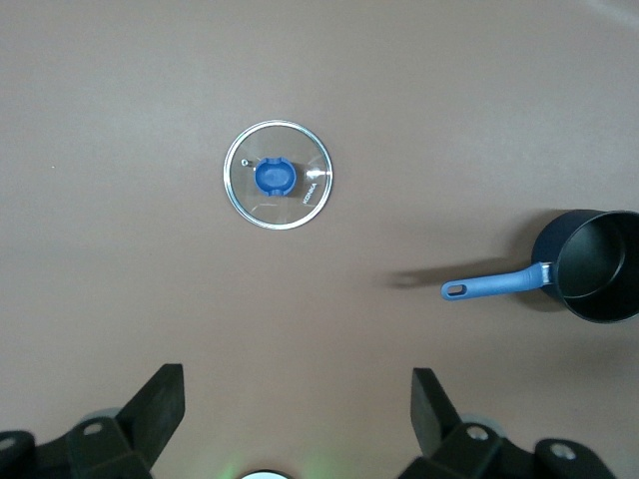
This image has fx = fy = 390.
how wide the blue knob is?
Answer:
60 mm
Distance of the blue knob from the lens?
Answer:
571 mm
